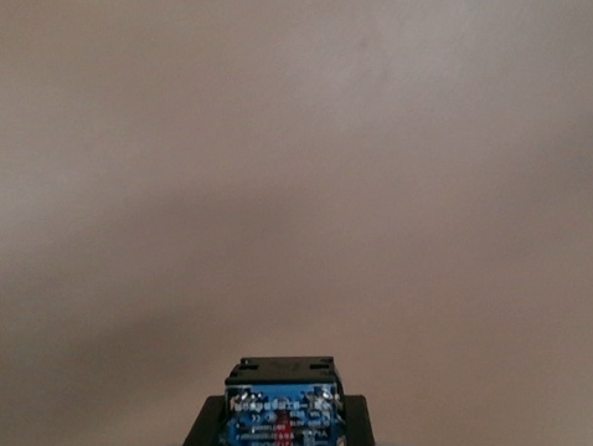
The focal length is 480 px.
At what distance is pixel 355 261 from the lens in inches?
16.90

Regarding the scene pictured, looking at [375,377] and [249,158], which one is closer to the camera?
[249,158]

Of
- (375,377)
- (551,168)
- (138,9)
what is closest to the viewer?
(138,9)

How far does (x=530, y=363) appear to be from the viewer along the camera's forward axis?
45.3 cm

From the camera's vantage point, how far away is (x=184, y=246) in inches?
16.66

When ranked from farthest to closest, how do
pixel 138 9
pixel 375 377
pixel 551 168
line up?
1. pixel 375 377
2. pixel 551 168
3. pixel 138 9

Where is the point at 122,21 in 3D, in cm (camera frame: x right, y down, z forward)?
(-13.6, -15.8, 38.8)

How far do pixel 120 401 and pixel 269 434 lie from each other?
36.8 cm

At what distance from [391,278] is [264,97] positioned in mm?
193

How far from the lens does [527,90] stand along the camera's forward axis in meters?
0.405

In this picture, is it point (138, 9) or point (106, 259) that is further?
point (106, 259)

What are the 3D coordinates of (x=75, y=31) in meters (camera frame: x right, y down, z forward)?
(-0.173, -0.150, 0.388)

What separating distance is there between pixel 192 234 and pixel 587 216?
35.6 cm

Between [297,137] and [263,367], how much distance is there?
28.3cm

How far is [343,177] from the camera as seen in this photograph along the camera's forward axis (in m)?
0.415

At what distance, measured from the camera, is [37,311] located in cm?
43.0

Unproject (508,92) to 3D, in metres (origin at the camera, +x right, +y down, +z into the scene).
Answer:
(0.180, -0.111, 0.405)

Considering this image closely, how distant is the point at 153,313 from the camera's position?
43.4 centimetres

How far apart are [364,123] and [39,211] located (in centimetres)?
28.5

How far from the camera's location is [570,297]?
441mm

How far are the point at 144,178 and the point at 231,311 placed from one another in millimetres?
138

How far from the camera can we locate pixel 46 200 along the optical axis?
41.3 cm

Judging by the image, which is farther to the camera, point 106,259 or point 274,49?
point 106,259
